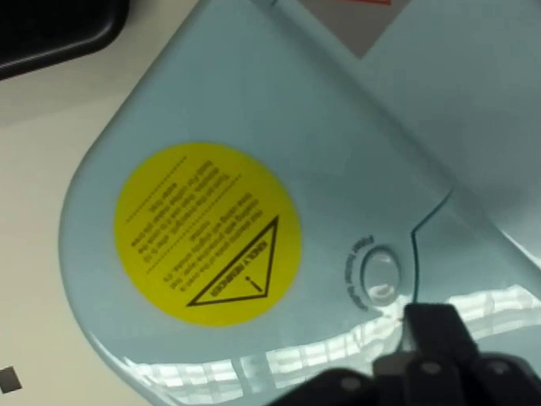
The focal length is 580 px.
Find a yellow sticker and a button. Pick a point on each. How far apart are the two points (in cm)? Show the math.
Yellow sticker: at (208, 240), depth ≈ 19.8 cm
Button: at (382, 273), depth ≈ 19.6 cm
Gap in the image plane ≈ 6.0 cm
Depth gap = 19.8 − 19.6 = 0.2 cm
Total distance = √(gap in the image plane² + depth gap²) = √(6.0² + 0.2²) = 6.0 cm
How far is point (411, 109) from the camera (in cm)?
18.5
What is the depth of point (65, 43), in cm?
35.7
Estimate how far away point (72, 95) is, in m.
0.39
